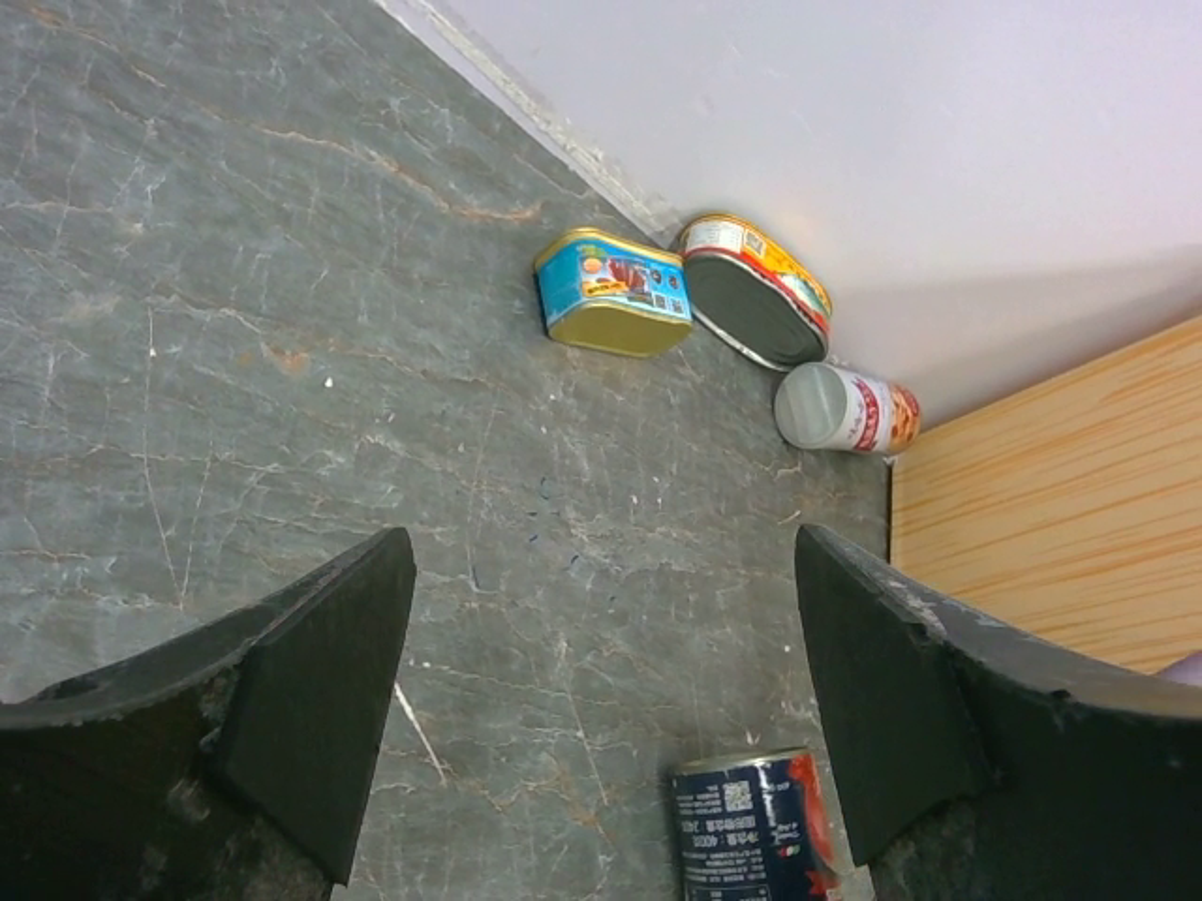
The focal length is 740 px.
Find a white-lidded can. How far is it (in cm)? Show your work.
Location: (832, 408)
Opposite edges: (844, 448), (850, 370)
Size in the image = sqrt((850 - 844)**2 + (448 - 370)**2) = 78 px
True size ~ 6.0 cm
Distance from the camera = focal length * true size / size in the image = 740 * 6.0 / 78 = 56.9 cm
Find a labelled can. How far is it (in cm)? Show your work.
Location: (754, 826)
Opposite edges: (679, 841), (828, 822)
Size in the image = sqrt((828 - 679)**2 + (841 - 822)**2) = 150 px
True size ~ 7.4 cm
Distance from the camera = focal length * true size / size in the image = 740 * 7.4 / 150 = 36.5 cm
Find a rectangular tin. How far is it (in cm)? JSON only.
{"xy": [615, 295], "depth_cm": 42.8}
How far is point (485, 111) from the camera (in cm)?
49.5
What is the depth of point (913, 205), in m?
0.51
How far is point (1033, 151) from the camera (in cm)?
46.6
